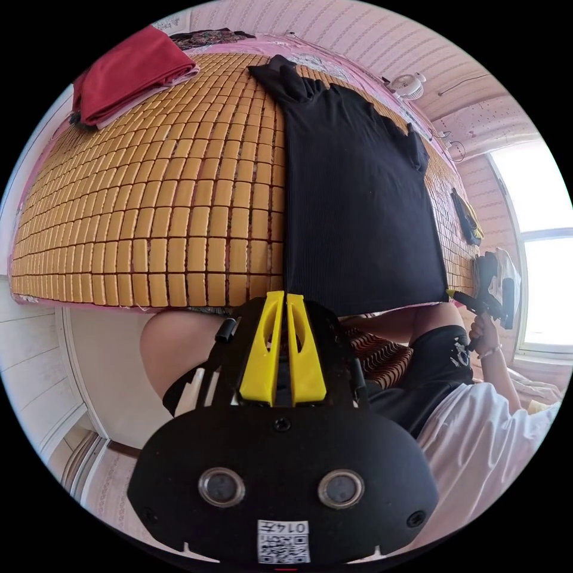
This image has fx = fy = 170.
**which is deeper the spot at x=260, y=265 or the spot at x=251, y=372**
spot at x=260, y=265

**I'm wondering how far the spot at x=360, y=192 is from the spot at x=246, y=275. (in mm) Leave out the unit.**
229

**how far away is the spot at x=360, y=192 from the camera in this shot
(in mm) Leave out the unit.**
238

